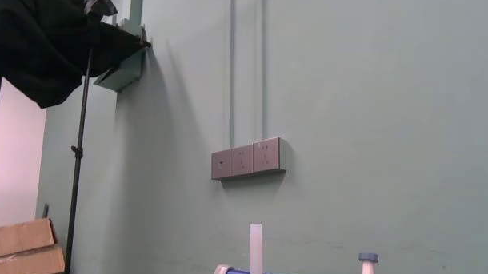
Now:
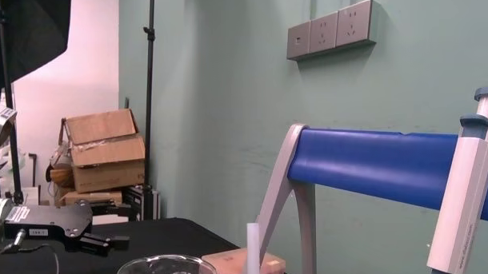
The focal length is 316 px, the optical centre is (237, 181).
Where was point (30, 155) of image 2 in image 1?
out of view
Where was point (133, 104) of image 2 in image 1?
[53, 212]
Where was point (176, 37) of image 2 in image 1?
[105, 149]
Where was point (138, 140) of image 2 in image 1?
[57, 251]
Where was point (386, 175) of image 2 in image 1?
out of view
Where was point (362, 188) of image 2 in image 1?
out of view
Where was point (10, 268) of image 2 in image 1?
out of view
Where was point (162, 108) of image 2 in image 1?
[86, 217]
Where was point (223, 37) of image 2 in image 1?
[152, 154]
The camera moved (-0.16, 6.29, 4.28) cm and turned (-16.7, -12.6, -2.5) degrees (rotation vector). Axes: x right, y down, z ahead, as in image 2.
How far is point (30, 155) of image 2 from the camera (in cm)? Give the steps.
In image 1: out of view, so can't triangulate
Depth by eye ≈ 233.3 cm
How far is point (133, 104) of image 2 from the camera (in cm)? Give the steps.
In image 1: (53, 212)
Lens distortion: small
Corrected for the turn = (53, 212) rotated by (16.7, 12.6, 2.5) degrees = (136, 114)
Disparity in y = 114 - 104 = 10 px
Pixels from centre = 114 - 181 = -67 px
Depth = (focal length · move down - pixels from centre · move ahead) / disparity = (316 · 6.29 - (-67) · 4.28) / 10 = (1987.64 - (-286.76)) / 10 = 2274.4 / 10 = 227.4 cm
